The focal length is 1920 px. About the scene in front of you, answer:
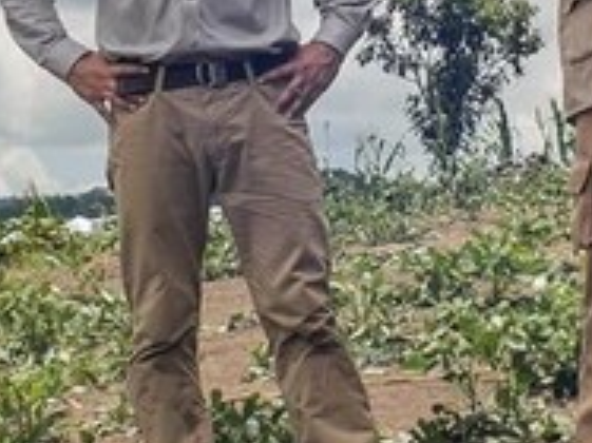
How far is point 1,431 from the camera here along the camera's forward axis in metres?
5.45

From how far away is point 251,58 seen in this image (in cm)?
466

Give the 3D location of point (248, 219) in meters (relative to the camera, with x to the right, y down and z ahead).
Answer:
(-0.11, 0.00, 4.65)

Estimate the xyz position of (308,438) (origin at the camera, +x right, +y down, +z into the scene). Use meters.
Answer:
(0.03, 0.52, 4.62)

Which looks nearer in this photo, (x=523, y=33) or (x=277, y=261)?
(x=277, y=261)

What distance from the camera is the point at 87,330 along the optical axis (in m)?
8.49

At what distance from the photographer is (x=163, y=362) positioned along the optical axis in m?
4.73

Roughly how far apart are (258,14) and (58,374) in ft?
6.47

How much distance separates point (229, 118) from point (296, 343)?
562 millimetres

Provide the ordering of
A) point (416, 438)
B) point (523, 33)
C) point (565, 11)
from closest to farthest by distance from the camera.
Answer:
point (565, 11) < point (416, 438) < point (523, 33)

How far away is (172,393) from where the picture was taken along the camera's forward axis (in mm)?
4711

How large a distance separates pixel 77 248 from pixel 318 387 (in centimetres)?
670

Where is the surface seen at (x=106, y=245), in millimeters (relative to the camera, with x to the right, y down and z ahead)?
(-1125, 139, 11427)

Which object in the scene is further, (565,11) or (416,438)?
(416,438)

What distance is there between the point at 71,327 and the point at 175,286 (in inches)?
155

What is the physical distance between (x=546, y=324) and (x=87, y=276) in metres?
3.95

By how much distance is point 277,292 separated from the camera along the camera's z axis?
4.60 meters

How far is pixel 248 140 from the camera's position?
4629mm

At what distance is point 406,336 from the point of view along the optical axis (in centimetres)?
773

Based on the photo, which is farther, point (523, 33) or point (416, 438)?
point (523, 33)

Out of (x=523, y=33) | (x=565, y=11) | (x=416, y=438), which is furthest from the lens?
(x=523, y=33)

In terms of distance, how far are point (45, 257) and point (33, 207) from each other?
2.17ft

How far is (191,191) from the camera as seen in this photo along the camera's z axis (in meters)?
4.70
